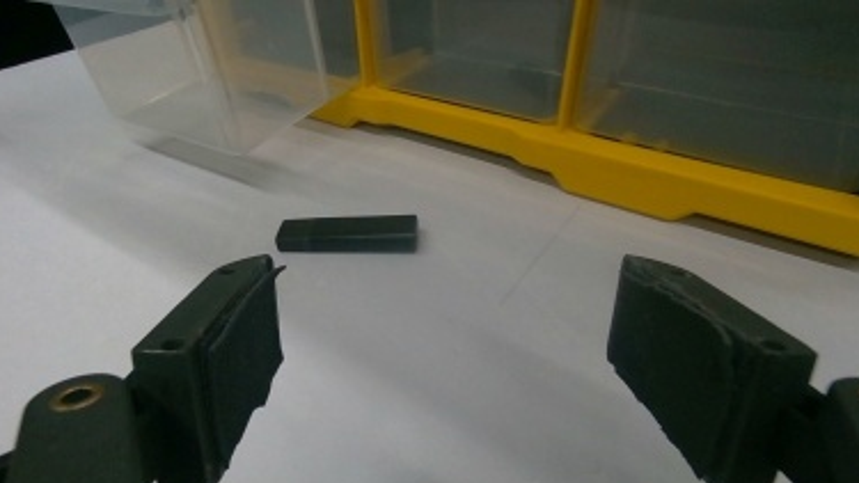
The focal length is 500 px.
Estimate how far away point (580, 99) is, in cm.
22.7
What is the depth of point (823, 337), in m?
0.168
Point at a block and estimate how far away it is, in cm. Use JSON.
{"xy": [349, 236], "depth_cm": 21.0}
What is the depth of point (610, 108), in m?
0.221
